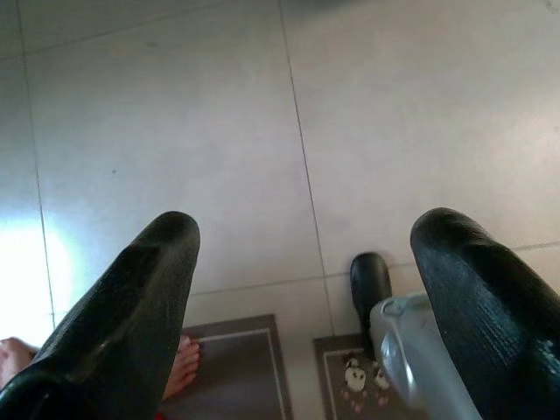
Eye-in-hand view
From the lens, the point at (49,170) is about 73 centimeters away.
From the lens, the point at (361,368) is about 63 centimeters away.
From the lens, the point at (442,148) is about 63 centimeters away.
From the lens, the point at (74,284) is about 71 centimeters away.
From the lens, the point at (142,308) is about 6 centimeters away.
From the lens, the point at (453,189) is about 63 centimeters away.
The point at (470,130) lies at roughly 63 centimeters from the camera.
